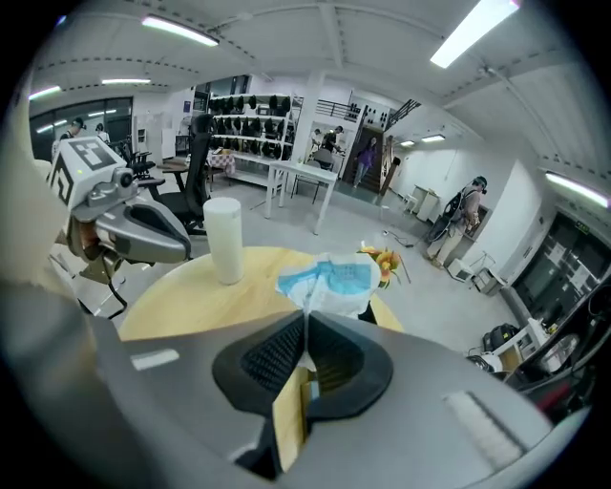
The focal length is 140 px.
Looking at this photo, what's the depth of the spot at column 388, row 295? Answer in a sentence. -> The distance between the camera and the spot at column 388, row 295 comes out to 133 centimeters.
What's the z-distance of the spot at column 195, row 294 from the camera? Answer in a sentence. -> The range from the camera to the spot at column 195, row 294 is 24 centimeters.
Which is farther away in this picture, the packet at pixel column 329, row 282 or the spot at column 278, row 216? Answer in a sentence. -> Of the packet at pixel column 329, row 282 and the spot at column 278, row 216, the more remote from the camera is the spot at column 278, row 216.
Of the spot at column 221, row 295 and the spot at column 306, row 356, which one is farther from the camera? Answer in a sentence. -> Between the spot at column 306, row 356 and the spot at column 221, row 295, the more distant from the lens is the spot at column 221, row 295.
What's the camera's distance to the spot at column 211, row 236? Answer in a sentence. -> From the lens, the spot at column 211, row 236 is about 22 centimeters away.
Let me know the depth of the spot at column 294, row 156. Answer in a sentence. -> Looking through the camera, the spot at column 294, row 156 is about 280 centimeters away.
